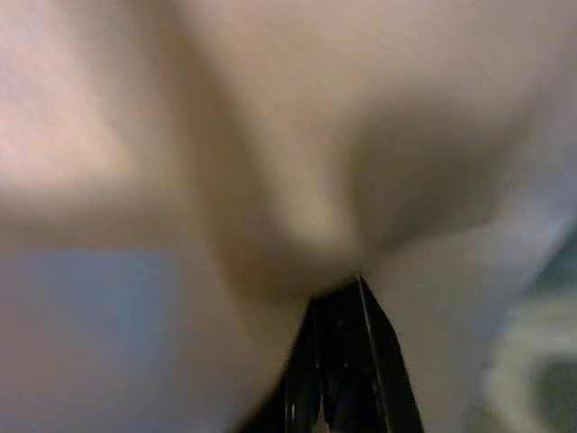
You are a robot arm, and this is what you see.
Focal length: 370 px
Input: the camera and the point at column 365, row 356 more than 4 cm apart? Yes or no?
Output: Yes
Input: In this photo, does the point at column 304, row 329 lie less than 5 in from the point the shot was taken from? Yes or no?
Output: Yes
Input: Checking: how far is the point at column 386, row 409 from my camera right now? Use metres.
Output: I'd say 0.060 m.
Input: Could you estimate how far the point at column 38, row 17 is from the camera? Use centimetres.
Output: Maybe 9.5 cm.
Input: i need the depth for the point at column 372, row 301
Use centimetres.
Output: About 7.9 cm.
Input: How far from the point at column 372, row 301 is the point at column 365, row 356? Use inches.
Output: The distance is about 0.5 in.
